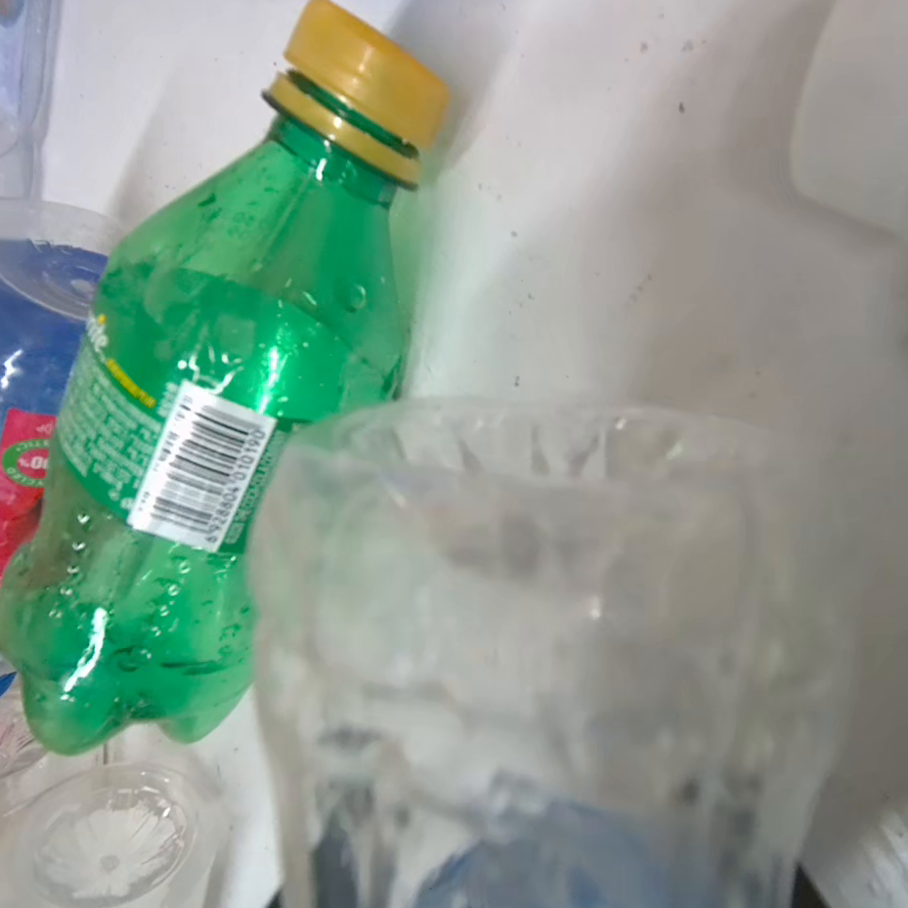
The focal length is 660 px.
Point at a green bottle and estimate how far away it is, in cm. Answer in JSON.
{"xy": [248, 324], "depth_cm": 12.5}
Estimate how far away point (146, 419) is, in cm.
12.6
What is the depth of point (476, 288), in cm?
14.9
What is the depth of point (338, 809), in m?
0.074
